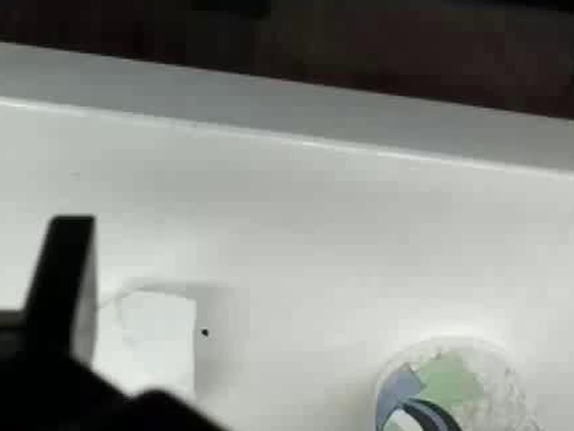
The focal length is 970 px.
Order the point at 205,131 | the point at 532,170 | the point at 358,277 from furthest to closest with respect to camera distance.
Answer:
the point at 358,277, the point at 532,170, the point at 205,131

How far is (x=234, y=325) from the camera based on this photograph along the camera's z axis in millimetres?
396

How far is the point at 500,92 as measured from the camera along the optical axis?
427mm

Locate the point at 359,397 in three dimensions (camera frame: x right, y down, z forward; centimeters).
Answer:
(3.0, 7.7, 42.7)

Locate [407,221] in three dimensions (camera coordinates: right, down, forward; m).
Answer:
(0.044, 0.002, 0.369)

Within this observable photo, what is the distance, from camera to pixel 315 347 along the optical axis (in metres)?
0.407

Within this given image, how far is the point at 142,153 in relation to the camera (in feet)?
1.117

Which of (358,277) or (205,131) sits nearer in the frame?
(205,131)

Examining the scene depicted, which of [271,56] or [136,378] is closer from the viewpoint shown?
[136,378]

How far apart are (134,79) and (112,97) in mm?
13

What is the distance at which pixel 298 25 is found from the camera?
436mm

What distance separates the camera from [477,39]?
18.20 inches

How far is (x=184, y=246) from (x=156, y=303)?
0.085 feet

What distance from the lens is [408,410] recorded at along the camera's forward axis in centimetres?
39.4

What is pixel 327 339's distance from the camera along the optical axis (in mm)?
405

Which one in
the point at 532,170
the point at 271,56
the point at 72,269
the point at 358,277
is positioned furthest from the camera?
the point at 271,56

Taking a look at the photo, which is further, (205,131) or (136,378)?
(136,378)

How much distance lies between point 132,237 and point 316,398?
11.6cm

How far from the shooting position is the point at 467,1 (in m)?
0.488

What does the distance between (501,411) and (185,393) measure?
0.403 ft

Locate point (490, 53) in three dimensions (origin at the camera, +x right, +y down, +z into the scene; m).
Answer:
(0.092, -0.074, 0.455)

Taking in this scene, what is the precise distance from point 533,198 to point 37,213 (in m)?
0.181

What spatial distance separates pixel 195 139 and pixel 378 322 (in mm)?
115
